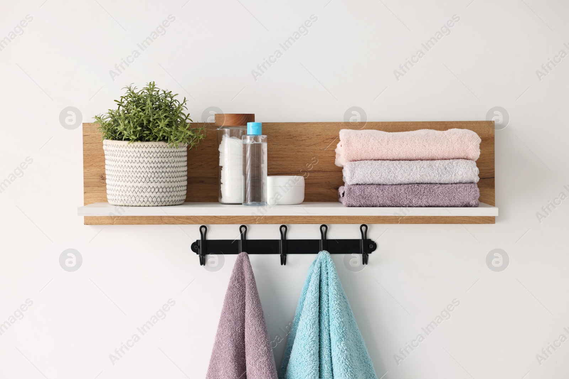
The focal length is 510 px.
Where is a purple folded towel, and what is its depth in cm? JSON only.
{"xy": [409, 194], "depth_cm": 94.6}
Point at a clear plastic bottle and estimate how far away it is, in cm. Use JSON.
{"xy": [254, 165], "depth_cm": 100.3}
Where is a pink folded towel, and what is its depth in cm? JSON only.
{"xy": [406, 145], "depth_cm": 95.9}
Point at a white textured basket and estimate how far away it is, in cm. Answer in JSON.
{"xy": [145, 173], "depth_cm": 95.0}
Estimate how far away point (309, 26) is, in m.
1.08
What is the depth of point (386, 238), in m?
1.09
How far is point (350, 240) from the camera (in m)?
1.08
